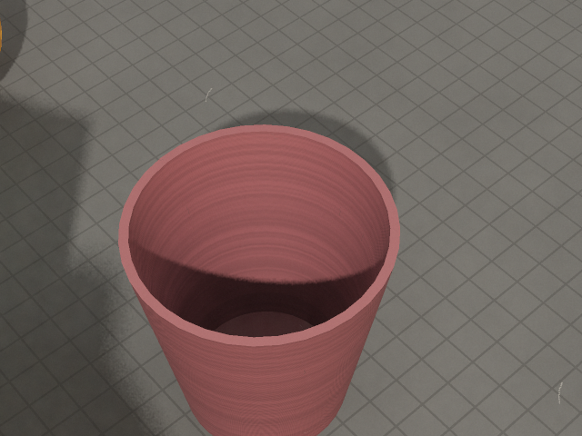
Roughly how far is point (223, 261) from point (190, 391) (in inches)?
2.11

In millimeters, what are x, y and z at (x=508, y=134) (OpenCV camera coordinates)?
(96, -37, 472)

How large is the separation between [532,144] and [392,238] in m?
0.168

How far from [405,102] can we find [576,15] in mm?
105

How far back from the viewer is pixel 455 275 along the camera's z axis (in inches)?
16.72

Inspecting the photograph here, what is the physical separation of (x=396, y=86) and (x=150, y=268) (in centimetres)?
18.9

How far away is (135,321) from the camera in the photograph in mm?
412

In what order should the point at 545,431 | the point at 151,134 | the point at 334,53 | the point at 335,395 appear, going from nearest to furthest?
1. the point at 335,395
2. the point at 545,431
3. the point at 151,134
4. the point at 334,53

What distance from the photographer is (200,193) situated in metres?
0.360

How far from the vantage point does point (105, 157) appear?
18.29 inches

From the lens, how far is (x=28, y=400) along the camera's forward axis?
1.281 feet

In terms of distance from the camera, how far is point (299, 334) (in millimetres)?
301

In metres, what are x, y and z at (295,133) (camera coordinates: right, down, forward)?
(0.001, -0.027, 0.350)

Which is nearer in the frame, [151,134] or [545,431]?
[545,431]

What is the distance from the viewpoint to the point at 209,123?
0.477m

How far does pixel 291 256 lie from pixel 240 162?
0.047 m

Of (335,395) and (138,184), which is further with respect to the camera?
(335,395)

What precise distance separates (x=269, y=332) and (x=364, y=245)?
2.70 inches

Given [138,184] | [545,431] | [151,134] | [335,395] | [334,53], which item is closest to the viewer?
[138,184]

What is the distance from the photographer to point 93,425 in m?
0.384

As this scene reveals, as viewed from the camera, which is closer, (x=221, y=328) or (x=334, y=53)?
(x=221, y=328)

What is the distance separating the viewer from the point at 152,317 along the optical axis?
0.316 meters

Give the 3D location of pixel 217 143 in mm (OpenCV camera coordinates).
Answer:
(-24, -24, 350)
